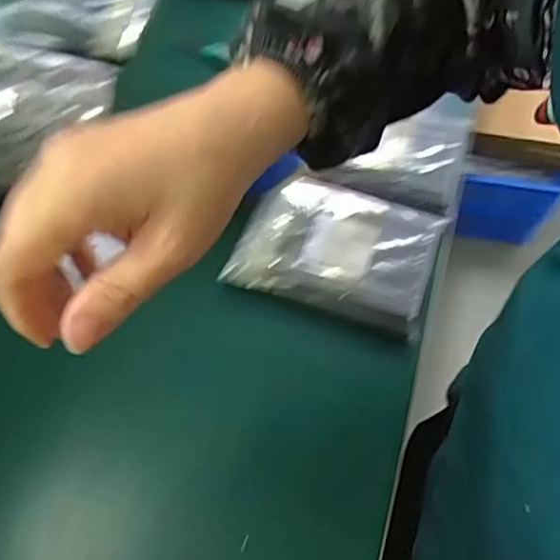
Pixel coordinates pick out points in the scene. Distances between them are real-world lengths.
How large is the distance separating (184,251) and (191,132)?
0.143ft

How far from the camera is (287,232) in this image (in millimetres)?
568

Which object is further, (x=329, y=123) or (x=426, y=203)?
(x=426, y=203)

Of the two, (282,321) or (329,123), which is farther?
(282,321)

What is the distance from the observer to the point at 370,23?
0.242 meters

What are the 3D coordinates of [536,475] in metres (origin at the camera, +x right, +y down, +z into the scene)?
(0.116, 0.089, 0.264)

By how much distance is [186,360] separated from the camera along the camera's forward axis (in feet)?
1.749

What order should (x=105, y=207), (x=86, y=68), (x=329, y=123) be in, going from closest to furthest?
1. (x=105, y=207)
2. (x=329, y=123)
3. (x=86, y=68)

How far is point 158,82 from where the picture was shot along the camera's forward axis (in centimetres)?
75.9

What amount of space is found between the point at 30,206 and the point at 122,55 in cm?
62.2

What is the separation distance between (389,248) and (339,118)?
0.344m

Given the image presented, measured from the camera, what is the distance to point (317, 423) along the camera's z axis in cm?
53.5

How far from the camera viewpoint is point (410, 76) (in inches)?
10.62

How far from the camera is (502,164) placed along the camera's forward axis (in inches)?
58.32

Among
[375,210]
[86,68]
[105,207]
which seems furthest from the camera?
[86,68]

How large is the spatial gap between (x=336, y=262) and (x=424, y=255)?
8.6 centimetres

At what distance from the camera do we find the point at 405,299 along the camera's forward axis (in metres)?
0.536

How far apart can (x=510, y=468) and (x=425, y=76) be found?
200 mm

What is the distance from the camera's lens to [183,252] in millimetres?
201

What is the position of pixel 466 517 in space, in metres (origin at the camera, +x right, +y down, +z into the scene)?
(0.118, 0.152, 0.370)

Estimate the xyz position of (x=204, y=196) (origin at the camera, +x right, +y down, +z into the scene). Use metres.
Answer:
(-0.027, -0.030, 0.201)

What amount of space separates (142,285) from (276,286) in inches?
13.75
